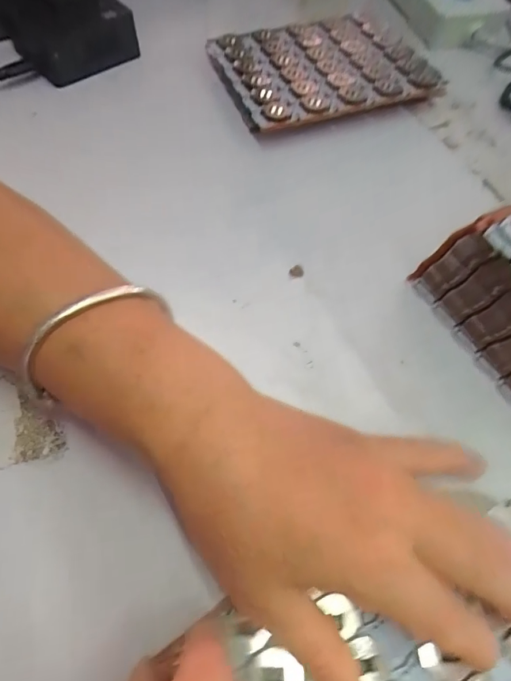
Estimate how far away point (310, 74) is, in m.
0.33
